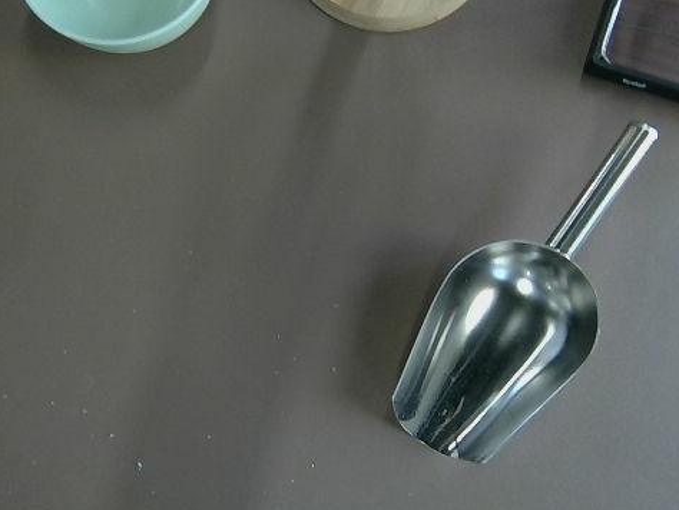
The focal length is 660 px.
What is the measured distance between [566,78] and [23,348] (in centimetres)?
42.0

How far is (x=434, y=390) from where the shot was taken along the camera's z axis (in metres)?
0.425

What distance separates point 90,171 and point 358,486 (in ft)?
0.925

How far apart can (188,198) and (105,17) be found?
0.459 feet

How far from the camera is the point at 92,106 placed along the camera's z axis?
1.522 ft

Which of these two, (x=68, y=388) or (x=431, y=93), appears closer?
(x=68, y=388)

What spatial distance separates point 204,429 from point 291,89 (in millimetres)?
241

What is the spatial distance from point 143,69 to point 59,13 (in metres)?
0.064

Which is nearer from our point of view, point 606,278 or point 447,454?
point 447,454

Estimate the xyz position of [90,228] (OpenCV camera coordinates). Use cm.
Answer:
(-17.2, -1.8, 45.3)

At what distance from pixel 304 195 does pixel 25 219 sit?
0.639ft

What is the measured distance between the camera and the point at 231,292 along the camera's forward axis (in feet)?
1.475

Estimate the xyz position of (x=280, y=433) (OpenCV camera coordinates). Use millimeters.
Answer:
(-39, 118, 439)

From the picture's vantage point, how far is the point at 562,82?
0.471m

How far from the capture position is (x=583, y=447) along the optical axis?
17.37 inches

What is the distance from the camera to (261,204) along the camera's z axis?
1.500 feet

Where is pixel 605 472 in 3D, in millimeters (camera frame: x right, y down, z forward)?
(173, 142, 440)

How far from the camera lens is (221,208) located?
456mm

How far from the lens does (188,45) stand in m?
0.470

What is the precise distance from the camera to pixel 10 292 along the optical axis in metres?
0.447
